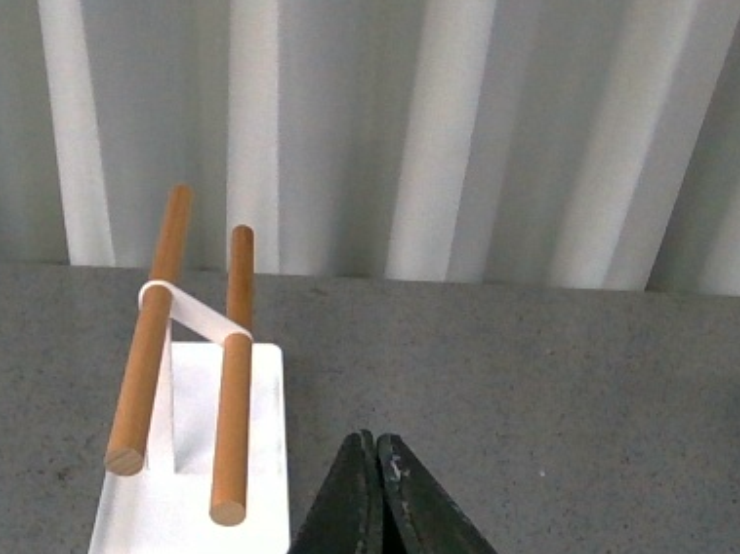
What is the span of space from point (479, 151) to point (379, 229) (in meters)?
0.116

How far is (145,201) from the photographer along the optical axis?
65.0 centimetres

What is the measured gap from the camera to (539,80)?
64.7 cm

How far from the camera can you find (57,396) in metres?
0.513

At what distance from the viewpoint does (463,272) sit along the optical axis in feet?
2.345

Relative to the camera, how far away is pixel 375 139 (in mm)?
658

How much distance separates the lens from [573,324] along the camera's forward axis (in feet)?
2.209

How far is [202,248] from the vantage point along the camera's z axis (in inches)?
27.75

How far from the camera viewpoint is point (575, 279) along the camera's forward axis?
2.433 ft

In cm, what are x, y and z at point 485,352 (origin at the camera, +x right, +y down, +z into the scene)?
(8.9, 5.9, 62.1)

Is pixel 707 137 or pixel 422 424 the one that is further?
pixel 707 137

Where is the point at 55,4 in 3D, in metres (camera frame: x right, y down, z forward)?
(-0.226, -0.196, 0.544)

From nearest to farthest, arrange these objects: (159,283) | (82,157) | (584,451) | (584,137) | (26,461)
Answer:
(159,283)
(26,461)
(584,451)
(82,157)
(584,137)

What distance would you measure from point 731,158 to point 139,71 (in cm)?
50.7

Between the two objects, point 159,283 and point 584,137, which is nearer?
point 159,283

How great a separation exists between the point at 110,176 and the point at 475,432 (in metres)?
0.348

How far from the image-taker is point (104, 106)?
1.920 ft

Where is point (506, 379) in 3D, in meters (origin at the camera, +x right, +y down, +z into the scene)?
(0.101, 0.077, 0.593)

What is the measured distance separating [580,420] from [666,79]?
27.0 centimetres

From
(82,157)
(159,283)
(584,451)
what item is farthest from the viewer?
(82,157)

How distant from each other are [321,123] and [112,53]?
0.552 feet

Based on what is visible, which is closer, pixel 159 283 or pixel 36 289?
pixel 159 283

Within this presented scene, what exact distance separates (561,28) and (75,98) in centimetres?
38.1
